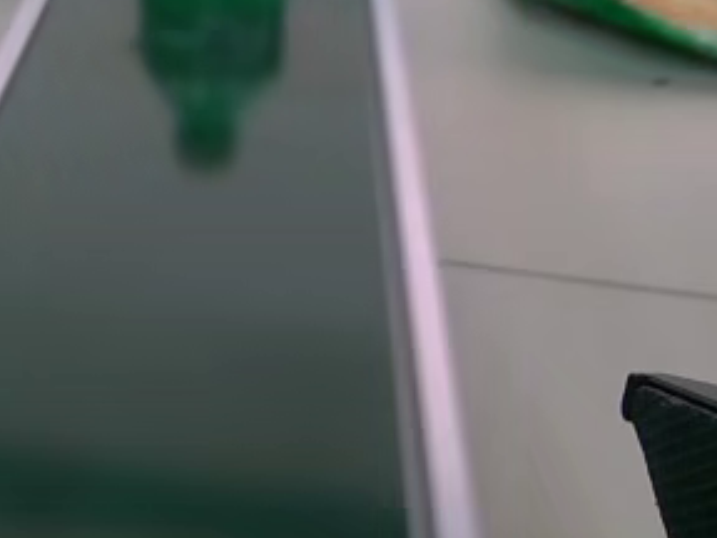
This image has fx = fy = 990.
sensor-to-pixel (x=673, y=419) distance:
3.9 inches.
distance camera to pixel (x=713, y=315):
11.6 inches.
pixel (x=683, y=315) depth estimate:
11.5 inches.
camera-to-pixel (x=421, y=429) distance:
5.7 inches.
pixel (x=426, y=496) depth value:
5.3 inches.
